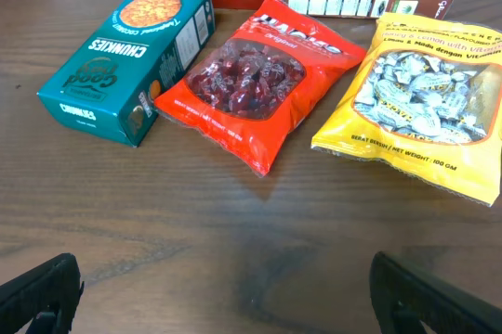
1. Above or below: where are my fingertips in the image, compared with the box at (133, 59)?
below
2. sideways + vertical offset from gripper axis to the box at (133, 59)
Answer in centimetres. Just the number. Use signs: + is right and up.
[-6.9, 4.9]
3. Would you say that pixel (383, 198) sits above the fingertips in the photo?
yes
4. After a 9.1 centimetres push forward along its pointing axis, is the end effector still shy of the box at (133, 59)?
yes
